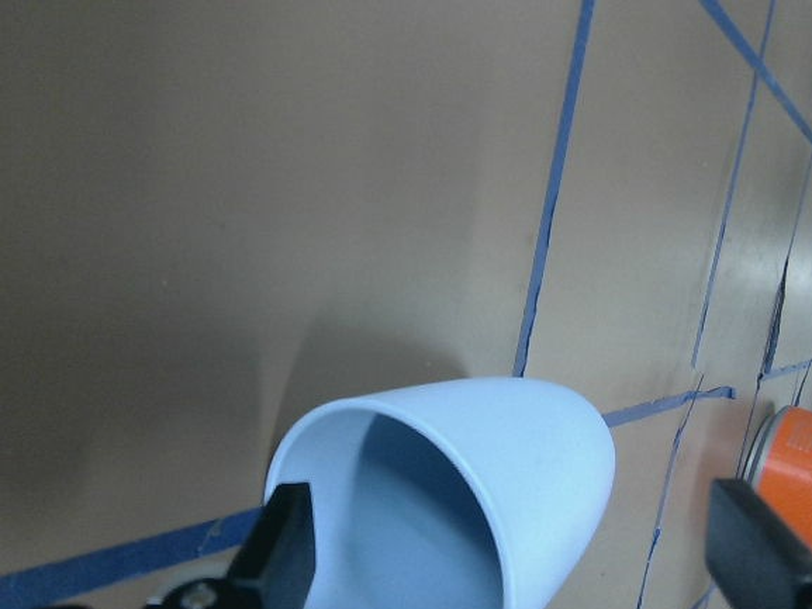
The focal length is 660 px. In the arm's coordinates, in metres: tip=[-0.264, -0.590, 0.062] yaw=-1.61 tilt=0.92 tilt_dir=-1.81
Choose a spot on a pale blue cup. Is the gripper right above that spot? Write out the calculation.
Pale blue cup: at (411, 580)
Going straight down, the gripper lands at: (509, 494)
Offset right in the picture ≈ 0.003 m
Offset up in the picture ≈ -0.048 m
Picture right, in the arm's axes = (cos(yaw), sin(yaw)) = (cos(-1.61), sin(-1.61)) = (-0.039, -0.999)
Picture up, in the arm's axes = (-sin(yaw), cos(yaw)) = (0.999, -0.039)
Move = offset right · picture right + offset up · picture up = 0.003 · (-0.039, -0.999) + (-0.048) · (0.999, -0.039) = (-0.048, -0.001) m
Target = tip + move = (-0.264, -0.590) + (-0.048, -0.001) = (-0.312, -0.591) m
Length of the move = √((-0.048)² + (-0.001)²) = 0.048 m
Lined up (within 0.02 m)? 0.048 ≥ 0.02, so no
